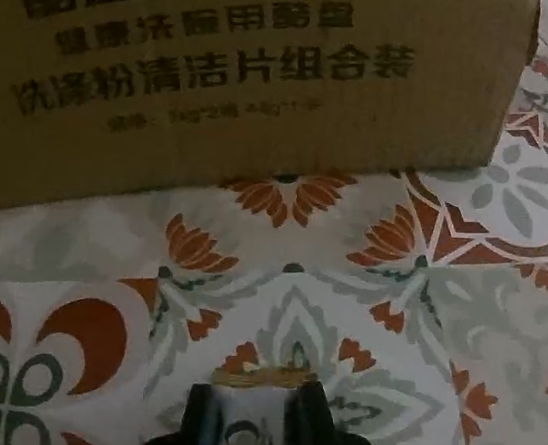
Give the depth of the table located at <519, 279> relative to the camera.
Approximately 15.3 centimeters.
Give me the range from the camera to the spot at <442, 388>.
I'd estimate 12.7 centimeters.
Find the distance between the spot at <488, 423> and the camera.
Maybe 11.9 centimeters.
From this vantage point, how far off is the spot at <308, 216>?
It's roughly 17.5 centimeters from the lens.
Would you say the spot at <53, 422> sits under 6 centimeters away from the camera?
no
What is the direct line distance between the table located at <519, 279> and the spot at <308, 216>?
About 8.1 centimeters, straight-line.
